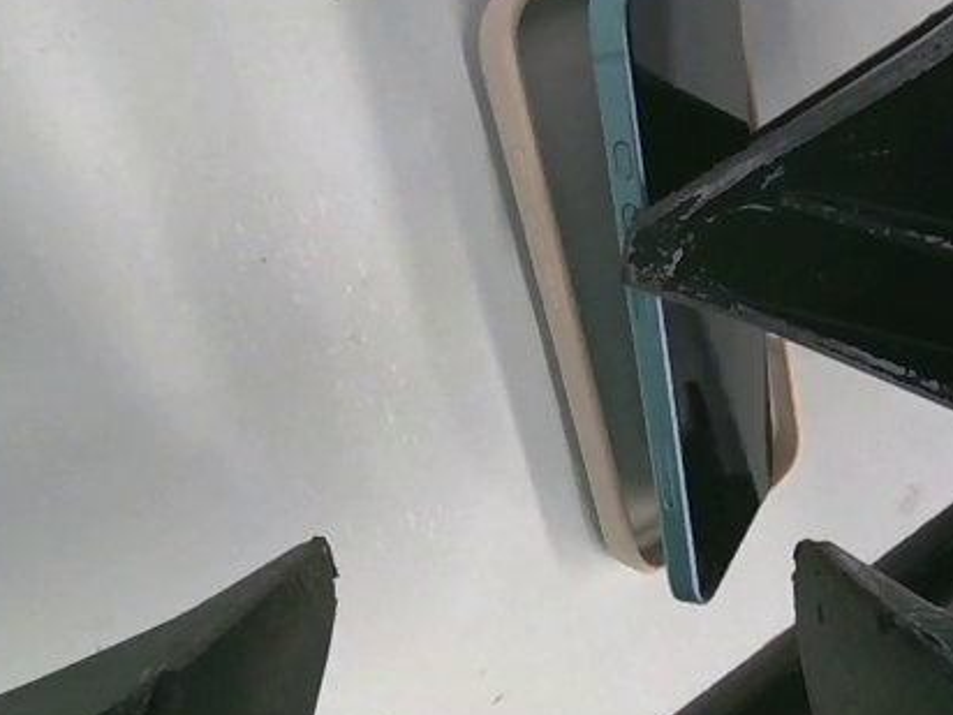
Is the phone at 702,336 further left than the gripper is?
no
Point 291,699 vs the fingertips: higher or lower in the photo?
lower
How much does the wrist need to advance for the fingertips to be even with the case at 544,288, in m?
0.087 m
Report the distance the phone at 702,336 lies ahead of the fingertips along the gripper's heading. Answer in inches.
3.0 in
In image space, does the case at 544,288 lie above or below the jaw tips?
above
